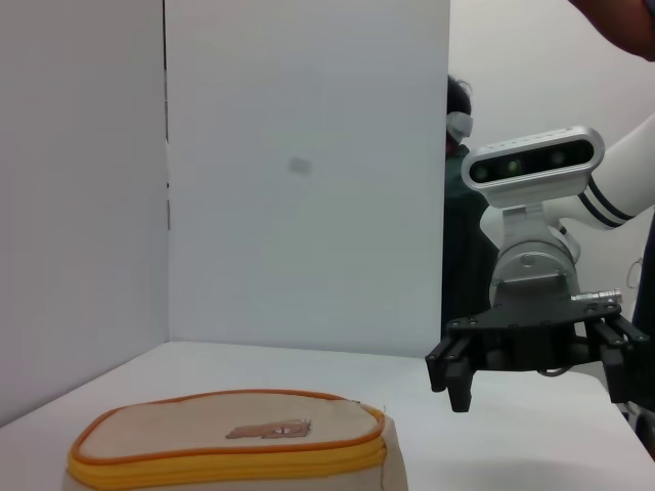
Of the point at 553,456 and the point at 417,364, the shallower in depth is the point at 553,456.
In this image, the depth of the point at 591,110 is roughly 213.2 cm.
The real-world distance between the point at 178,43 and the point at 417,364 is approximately 52.0 cm.
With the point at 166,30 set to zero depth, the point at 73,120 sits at -16.0 cm.
